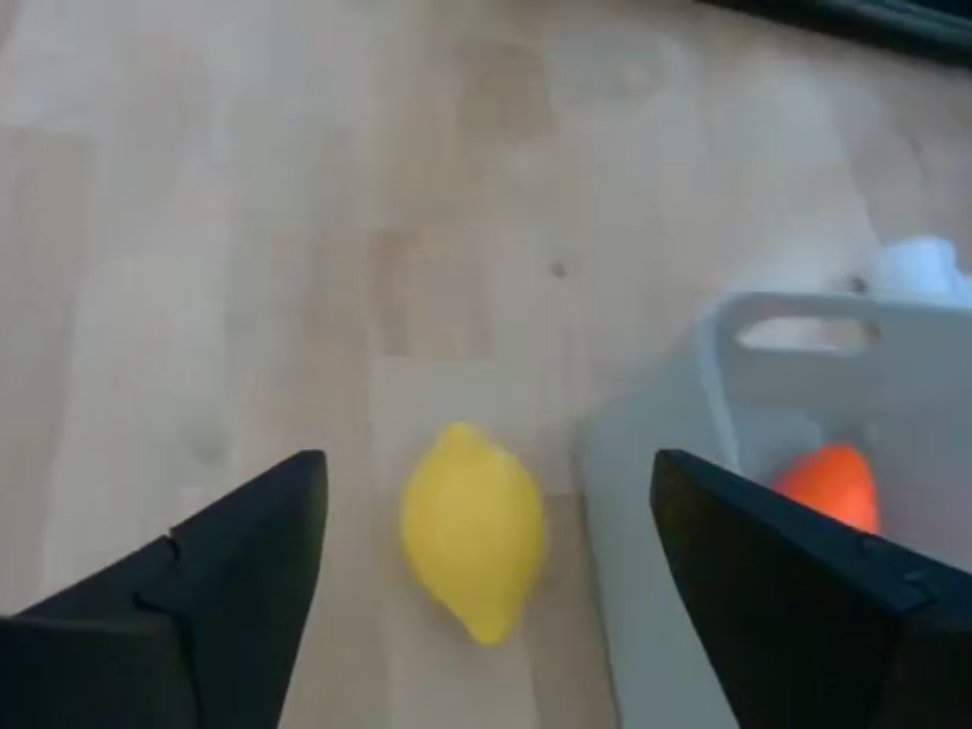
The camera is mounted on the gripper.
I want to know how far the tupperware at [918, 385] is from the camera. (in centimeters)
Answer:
Approximately 24 cm
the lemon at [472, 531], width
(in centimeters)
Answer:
Approximately 5 cm
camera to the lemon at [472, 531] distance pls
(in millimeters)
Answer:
Approximately 177 mm
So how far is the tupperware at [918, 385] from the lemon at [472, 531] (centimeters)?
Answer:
Approximately 18 cm
